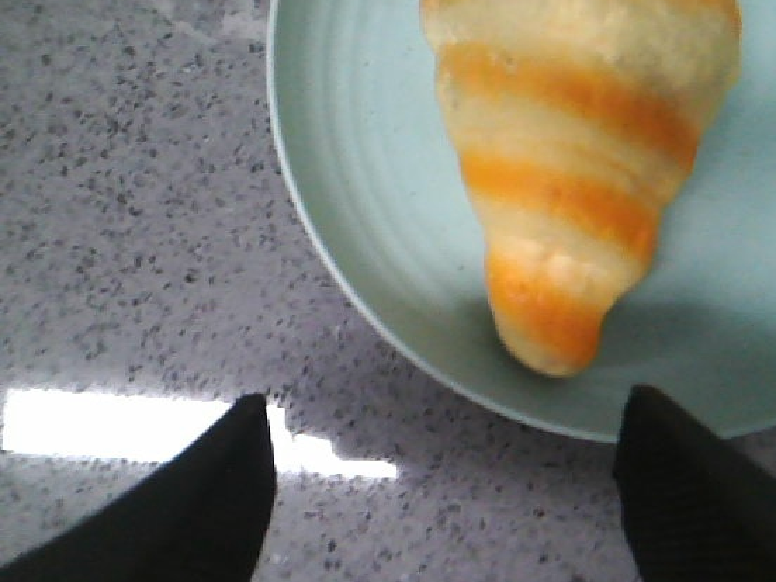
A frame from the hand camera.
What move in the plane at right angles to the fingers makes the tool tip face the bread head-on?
3.1 cm to the right, 3.8 cm up
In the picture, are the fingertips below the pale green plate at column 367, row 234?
yes
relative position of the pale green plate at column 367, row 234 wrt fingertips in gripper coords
2.4 cm to the left, 0.8 cm up, 8.8 cm forward
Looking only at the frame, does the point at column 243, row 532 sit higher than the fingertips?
no
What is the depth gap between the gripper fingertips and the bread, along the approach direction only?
6.4 cm
